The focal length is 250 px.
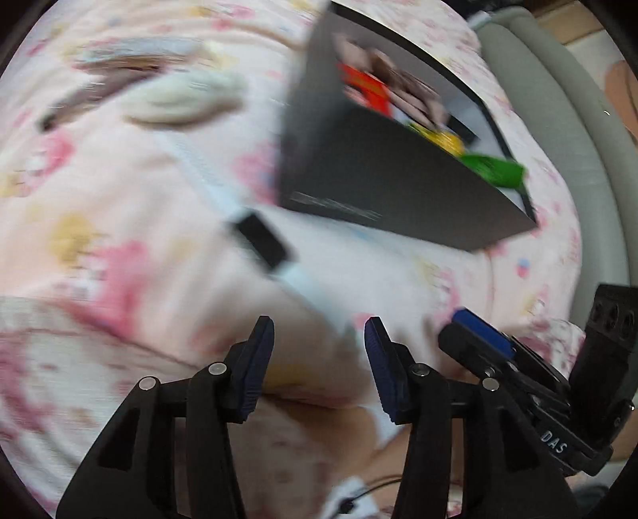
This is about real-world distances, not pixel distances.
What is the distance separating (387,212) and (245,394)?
0.19 metres

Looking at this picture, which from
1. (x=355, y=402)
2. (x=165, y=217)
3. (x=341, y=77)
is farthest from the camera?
(x=355, y=402)

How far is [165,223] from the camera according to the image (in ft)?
0.44

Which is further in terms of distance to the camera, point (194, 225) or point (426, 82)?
point (426, 82)

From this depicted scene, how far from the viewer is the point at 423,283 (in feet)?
0.78

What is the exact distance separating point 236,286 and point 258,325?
50 millimetres

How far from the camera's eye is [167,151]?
0.466ft

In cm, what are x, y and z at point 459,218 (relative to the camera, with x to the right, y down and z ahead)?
(14.4, -4.3, 21.5)

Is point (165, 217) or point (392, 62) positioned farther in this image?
point (392, 62)

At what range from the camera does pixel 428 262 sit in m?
0.25

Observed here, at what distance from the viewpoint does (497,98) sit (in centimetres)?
42.4

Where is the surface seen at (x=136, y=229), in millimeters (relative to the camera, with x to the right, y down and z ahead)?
(-115, -20, 124)

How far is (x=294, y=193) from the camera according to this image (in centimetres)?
18.1

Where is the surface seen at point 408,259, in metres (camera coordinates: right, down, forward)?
(0.091, -0.001, 0.232)

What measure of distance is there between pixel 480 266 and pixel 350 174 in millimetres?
257

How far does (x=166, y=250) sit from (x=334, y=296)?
0.12 m

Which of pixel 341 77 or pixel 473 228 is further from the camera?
pixel 473 228

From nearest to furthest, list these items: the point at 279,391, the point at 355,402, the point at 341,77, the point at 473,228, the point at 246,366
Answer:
1. the point at 246,366
2. the point at 341,77
3. the point at 279,391
4. the point at 355,402
5. the point at 473,228

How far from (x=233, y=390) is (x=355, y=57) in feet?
1.04

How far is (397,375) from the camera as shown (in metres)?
0.07

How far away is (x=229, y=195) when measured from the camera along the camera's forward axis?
15.9 centimetres

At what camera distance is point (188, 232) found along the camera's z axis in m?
0.14

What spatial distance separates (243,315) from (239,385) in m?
0.08
